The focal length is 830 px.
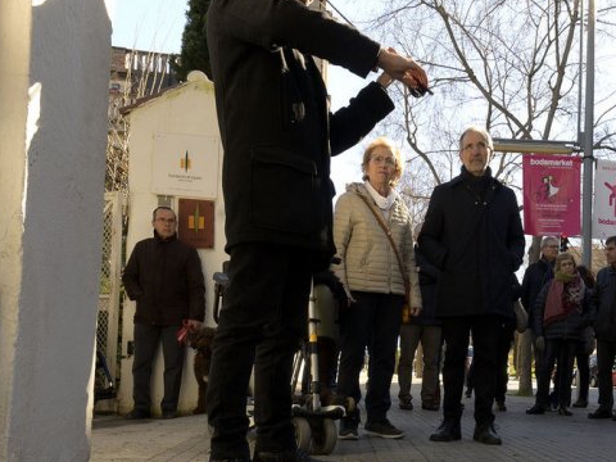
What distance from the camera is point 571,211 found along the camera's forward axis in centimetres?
1532

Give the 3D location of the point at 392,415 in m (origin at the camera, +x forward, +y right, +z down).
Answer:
(8.24, 0.86, 1.88)

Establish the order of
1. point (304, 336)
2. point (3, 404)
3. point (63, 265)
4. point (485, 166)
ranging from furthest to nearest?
point (485, 166) > point (304, 336) > point (63, 265) > point (3, 404)

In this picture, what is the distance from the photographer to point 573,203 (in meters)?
15.3

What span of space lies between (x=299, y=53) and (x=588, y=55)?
14.8 meters

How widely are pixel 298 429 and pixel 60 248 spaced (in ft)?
7.17

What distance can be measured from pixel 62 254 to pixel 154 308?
4.68 meters

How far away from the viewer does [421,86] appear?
3375mm

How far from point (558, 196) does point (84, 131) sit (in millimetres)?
13185

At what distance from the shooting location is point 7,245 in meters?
2.78

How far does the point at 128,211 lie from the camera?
29.2 ft

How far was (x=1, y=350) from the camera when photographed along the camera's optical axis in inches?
107

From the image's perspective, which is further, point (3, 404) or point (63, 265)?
point (63, 265)

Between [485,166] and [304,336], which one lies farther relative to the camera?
[485,166]

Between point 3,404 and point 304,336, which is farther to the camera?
point 304,336

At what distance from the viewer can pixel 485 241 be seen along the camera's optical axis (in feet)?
19.0

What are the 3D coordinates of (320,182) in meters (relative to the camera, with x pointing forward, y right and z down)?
(3.62, 0.06, -0.20)

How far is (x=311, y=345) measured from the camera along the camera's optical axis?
5.69m

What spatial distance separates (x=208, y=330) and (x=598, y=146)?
12594mm

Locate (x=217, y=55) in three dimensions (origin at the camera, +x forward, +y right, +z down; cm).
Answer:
(358, -35, -70)

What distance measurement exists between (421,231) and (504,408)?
485cm

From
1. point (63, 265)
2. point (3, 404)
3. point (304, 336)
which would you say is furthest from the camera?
point (304, 336)

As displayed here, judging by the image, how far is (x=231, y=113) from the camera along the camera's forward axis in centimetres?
350
